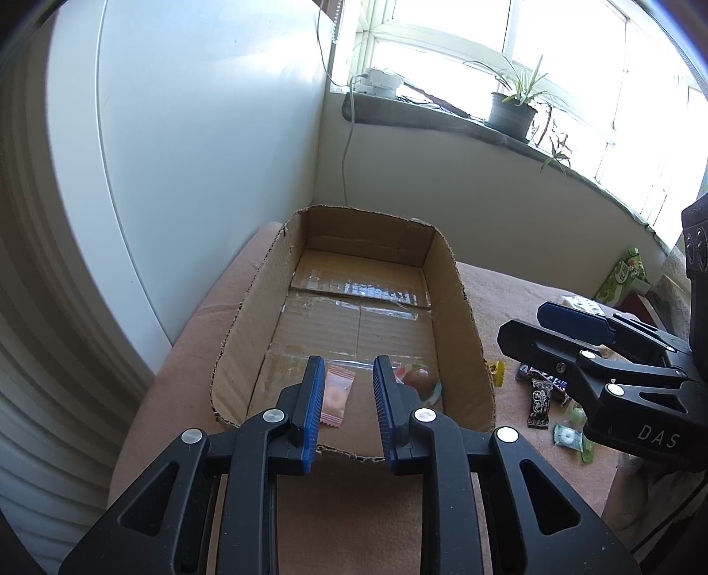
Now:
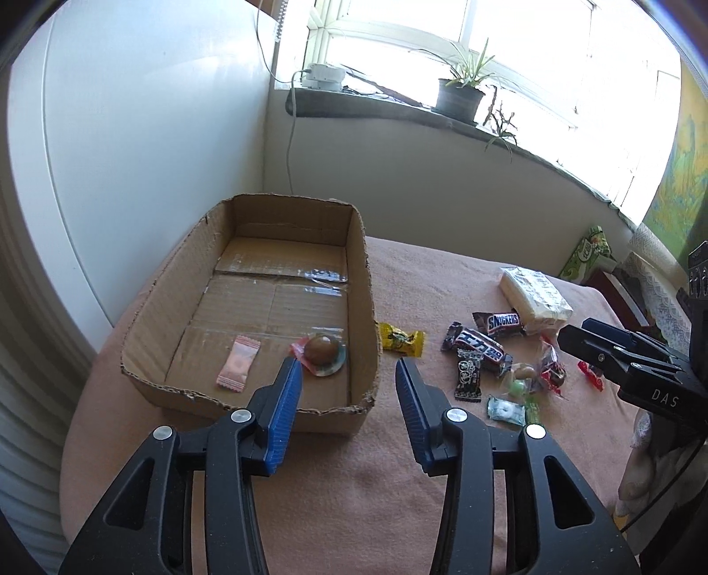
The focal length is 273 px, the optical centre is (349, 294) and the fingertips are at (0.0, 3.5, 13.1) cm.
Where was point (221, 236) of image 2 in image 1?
[295, 249]
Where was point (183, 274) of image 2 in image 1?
[265, 293]
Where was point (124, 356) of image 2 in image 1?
[213, 397]
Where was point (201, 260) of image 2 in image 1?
[280, 276]
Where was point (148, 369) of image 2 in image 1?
[235, 407]
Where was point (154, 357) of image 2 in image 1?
[239, 392]
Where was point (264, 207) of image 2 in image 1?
[342, 221]
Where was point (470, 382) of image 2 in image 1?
[541, 411]
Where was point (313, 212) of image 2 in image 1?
[394, 231]
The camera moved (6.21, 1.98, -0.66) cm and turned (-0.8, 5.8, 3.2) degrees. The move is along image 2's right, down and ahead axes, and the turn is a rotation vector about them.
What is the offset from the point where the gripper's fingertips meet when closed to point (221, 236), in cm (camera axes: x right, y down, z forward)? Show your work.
Same point in image 1: (295, 249)
Lens distortion: too large to triangulate
Depth ≈ 30.2 cm
Right of the camera ≈ -15.6 cm
Down from the camera ≈ -7.1 cm
Offset = (right, down, depth) − fingertips = (-15.6, -7.1, 30.2) − (0.0, 3.5, 13.1) = (-15.6, -10.6, 17.1) cm
Between the fingers? no
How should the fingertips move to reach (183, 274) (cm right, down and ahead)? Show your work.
Same point in image 1: (265, 293)
Lens distortion: too large to triangulate
Depth ≈ 22.0 cm
Right of the camera ≈ -15.4 cm
Down from the camera ≈ -1.9 cm
Offset = (right, down, depth) − fingertips = (-15.4, -1.9, 22.0) − (0.0, 3.5, 13.1) = (-15.4, -5.4, 8.9) cm
Between the fingers? no
